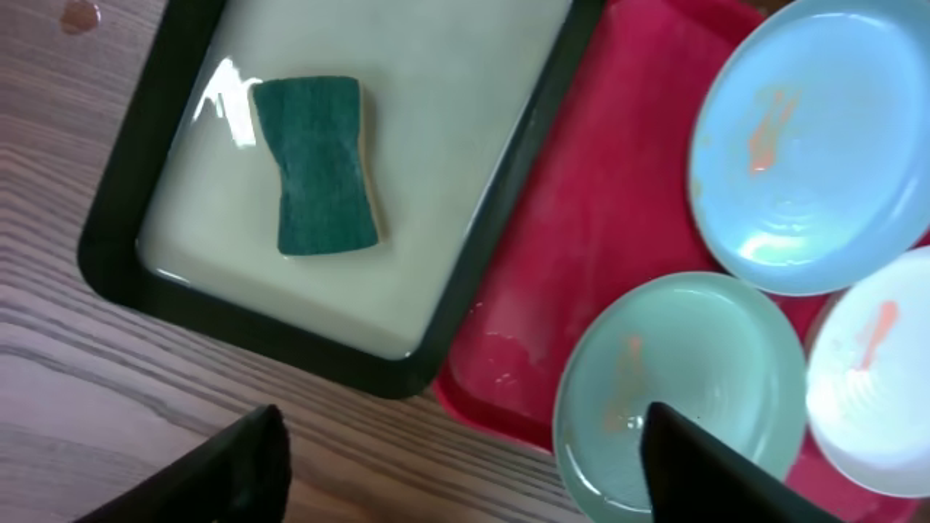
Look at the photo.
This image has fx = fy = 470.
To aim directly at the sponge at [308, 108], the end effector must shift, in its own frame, up.
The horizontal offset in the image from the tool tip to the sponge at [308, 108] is 7.9 centimetres left.
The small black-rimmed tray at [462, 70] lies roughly 22.7 centimetres from the fingertips.
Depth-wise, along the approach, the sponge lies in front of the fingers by 17.5 centimetres.
